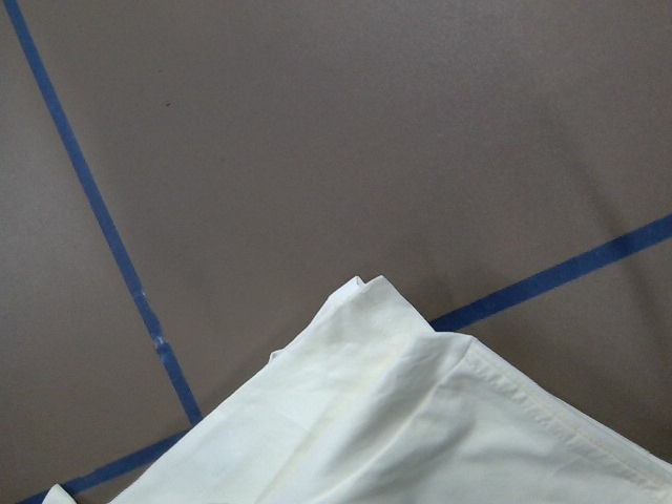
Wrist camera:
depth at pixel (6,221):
13.0 in
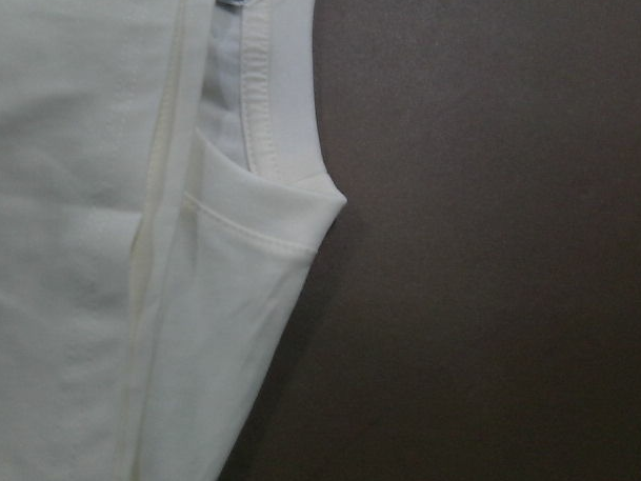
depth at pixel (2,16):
7.1 in
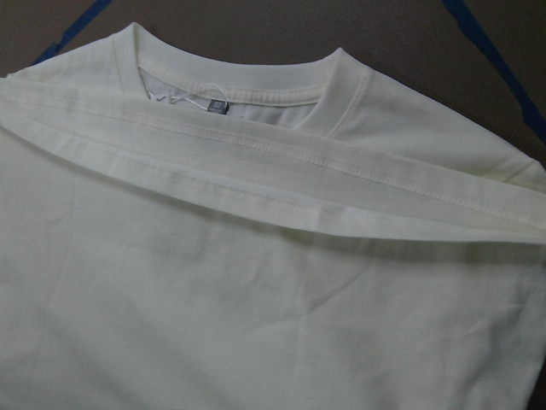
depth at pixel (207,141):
11.7 in
